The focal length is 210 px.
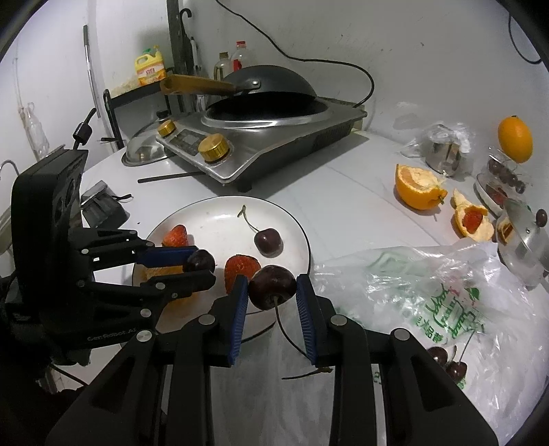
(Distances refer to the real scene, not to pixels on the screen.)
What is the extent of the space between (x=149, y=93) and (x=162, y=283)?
3.309ft

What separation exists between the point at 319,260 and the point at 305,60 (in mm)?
586

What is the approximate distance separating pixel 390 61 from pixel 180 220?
1.964 ft

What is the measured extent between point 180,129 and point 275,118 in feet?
0.69

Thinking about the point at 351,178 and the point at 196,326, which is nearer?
the point at 196,326

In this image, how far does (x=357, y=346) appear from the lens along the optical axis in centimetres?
6.2

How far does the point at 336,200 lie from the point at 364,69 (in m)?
0.43

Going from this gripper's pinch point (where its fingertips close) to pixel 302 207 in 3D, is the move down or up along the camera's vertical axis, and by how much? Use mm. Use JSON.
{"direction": "up", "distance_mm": 60}

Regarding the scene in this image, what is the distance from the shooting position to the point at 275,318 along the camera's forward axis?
0.15 meters

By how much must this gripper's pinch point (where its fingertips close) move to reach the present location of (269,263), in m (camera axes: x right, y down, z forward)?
(-0.004, 0.004, 0.087)

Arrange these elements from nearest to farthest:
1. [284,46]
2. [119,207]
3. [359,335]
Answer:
[359,335], [119,207], [284,46]

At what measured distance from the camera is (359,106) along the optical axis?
19.38 inches

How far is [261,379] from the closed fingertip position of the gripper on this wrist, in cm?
9.0

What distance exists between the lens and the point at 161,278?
135 mm

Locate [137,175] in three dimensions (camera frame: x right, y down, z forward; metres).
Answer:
(-0.317, -0.114, 0.417)

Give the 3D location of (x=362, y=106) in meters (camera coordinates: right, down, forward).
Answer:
(0.256, -0.332, 0.492)

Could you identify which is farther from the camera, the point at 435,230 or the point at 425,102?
the point at 425,102

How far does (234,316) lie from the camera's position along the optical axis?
83 millimetres

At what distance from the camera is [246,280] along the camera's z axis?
116mm

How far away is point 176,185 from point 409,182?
395 millimetres

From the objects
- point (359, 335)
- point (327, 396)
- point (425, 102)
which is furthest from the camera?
point (425, 102)

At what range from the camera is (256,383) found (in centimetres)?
13.5

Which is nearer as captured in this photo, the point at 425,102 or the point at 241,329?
the point at 241,329

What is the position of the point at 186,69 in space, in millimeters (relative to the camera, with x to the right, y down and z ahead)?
(-426, -772, 787)

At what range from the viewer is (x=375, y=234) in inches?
9.77

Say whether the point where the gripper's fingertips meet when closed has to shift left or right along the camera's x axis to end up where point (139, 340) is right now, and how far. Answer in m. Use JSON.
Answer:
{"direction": "left", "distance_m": 0.052}

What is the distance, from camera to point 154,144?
49.5 cm
